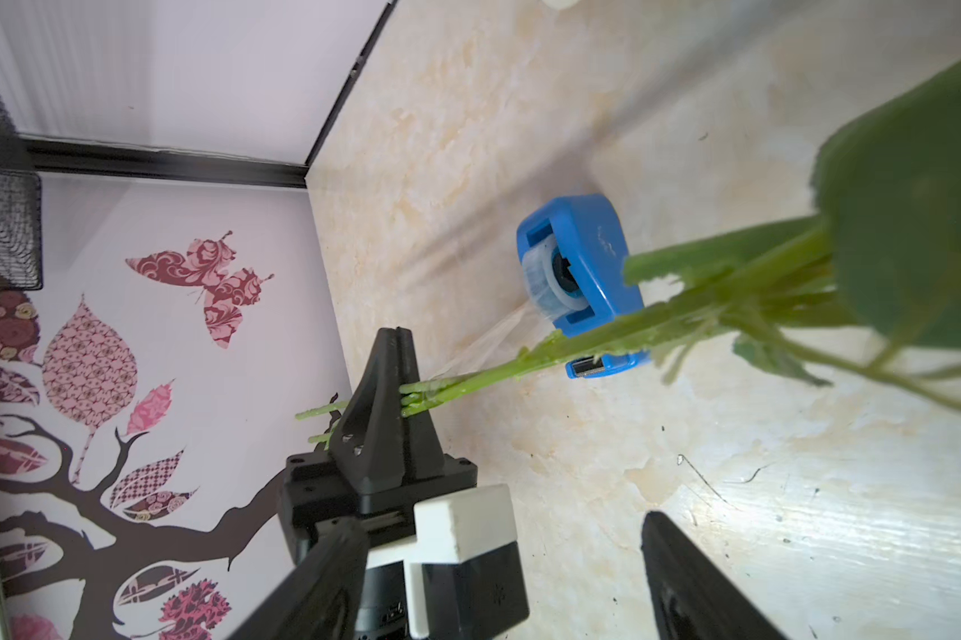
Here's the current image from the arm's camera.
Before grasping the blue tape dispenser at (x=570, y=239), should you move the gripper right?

yes

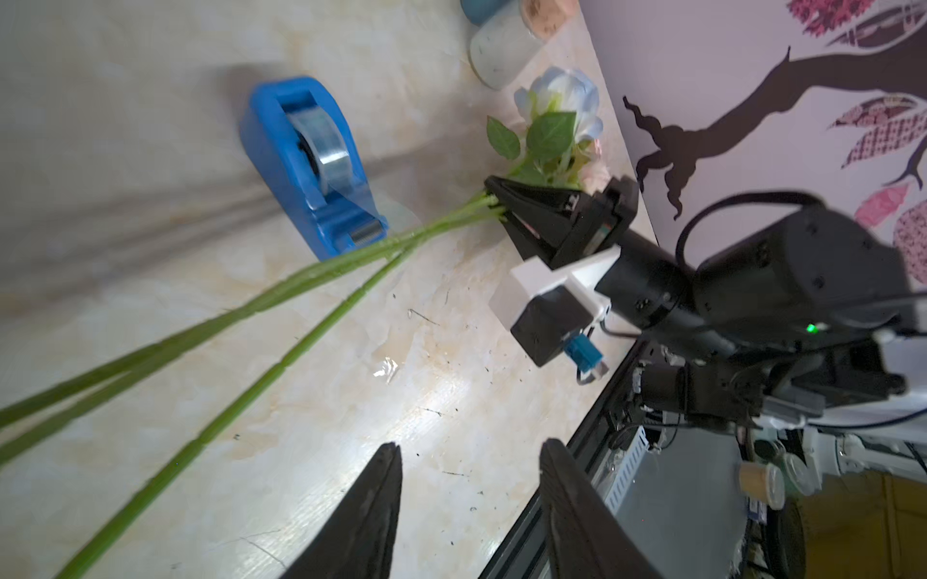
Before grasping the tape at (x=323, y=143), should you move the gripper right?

no

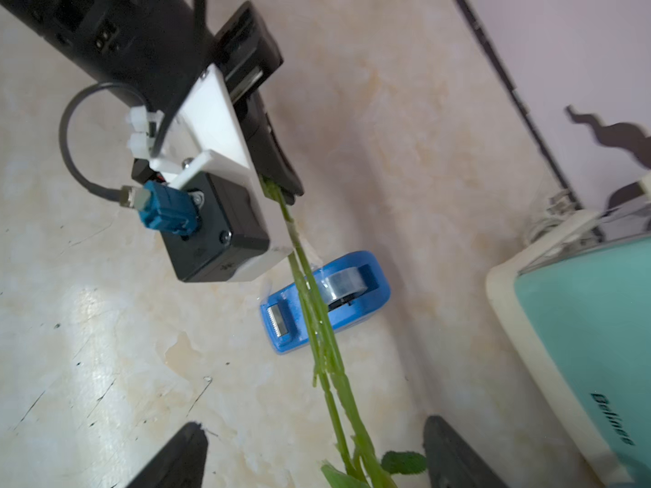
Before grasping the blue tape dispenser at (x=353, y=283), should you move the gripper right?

yes

